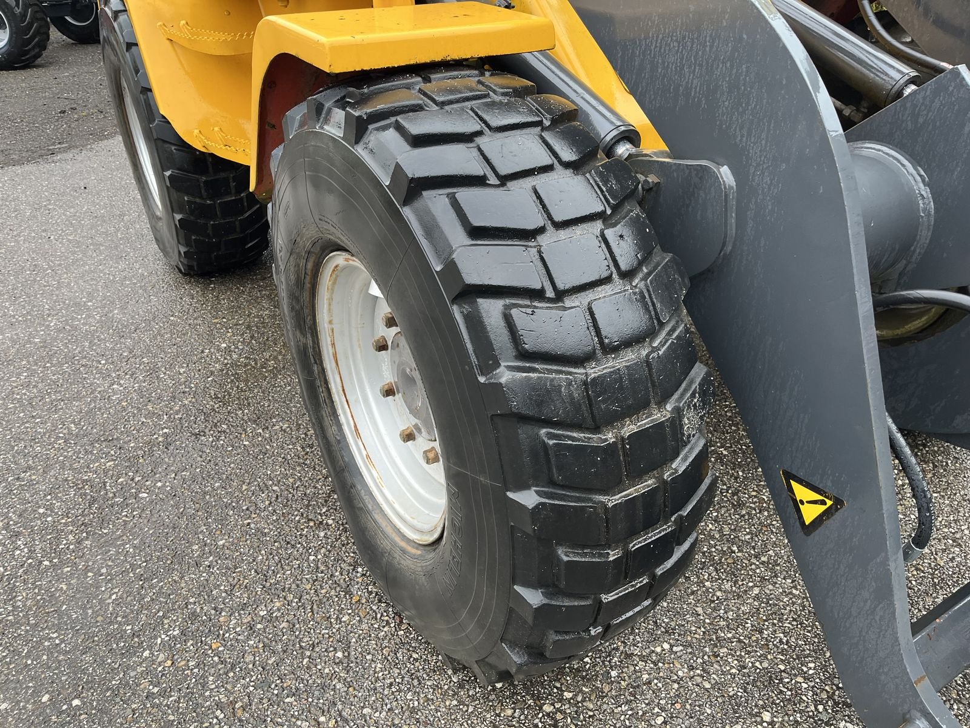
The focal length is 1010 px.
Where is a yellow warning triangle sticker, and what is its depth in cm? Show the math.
Pixel: (811, 502)
Opposite edges: (782, 471), (827, 519)
Apparent size = sqrt((827 - 782)**2 + (519 - 471)**2) = 66 px
Actual size ~ 10.4 cm
Distance = focal length * actual size / apparent size = 1010 * 10.4 / 66 = 159.2 cm
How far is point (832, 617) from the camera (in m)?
1.585
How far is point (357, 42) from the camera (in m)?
1.509
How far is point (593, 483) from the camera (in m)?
1.444
